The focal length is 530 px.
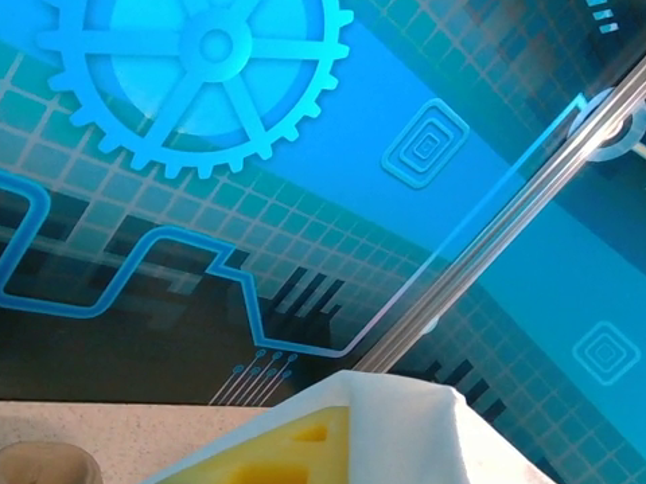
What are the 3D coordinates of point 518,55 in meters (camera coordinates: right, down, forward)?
(0.259, -0.246, 0.679)

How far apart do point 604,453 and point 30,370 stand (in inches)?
30.39

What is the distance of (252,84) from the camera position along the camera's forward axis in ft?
1.744

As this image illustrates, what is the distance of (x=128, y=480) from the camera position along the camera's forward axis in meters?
0.656

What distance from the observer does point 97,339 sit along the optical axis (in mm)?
650

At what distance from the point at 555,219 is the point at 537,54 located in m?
0.288

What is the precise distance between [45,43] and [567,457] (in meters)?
0.829

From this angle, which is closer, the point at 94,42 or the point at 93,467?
the point at 94,42

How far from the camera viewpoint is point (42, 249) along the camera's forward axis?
53.7 centimetres

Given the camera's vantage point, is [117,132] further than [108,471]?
No

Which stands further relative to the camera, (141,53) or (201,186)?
(201,186)

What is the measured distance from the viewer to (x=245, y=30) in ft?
1.617

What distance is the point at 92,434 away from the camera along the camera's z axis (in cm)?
67.6

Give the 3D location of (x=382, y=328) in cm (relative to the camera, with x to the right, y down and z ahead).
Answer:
(11.2, 16.1, 97.0)

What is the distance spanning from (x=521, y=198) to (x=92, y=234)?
2.189 ft

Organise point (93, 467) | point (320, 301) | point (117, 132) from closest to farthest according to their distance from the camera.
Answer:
point (117, 132), point (93, 467), point (320, 301)

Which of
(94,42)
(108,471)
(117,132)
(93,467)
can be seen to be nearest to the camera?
(94,42)

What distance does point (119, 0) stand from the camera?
428mm

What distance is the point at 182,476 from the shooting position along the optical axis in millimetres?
67

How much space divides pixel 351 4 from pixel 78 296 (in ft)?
1.416

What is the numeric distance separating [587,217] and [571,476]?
0.397 metres

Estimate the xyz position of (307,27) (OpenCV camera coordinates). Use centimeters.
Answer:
(-1.5, -21.3, 52.1)

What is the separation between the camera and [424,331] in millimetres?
961
